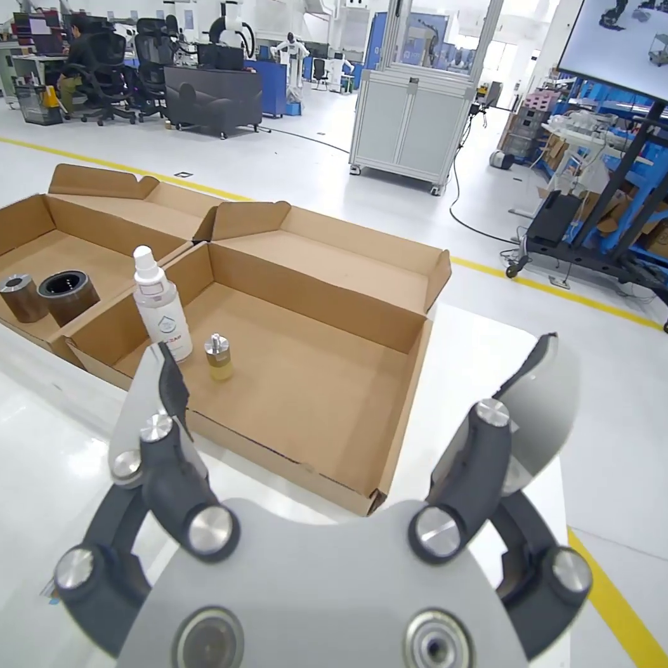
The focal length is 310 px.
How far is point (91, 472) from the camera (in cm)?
26.2
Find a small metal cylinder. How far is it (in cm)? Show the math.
Position in the image: (17, 297)
Opposite edges: (10, 277), (35, 321)
Size in the image = sqrt((35 - 10)**2 + (321 - 277)**2) = 51 px
Physical size ~ 6.0 cm
Distance = focal length * physical size / size in the image = 310 * 6.0 / 51 = 36.5 cm
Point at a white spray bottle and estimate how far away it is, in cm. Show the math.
Position in the image: (158, 311)
Opposite edges: (138, 310), (179, 297)
Size in the image = sqrt((179 - 138)**2 + (310 - 297)**2) = 43 px
Physical size ~ 4.0 cm
Distance = focal length * physical size / size in the image = 310 * 4.0 / 43 = 28.8 cm
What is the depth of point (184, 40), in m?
2.974
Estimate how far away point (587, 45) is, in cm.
124.3
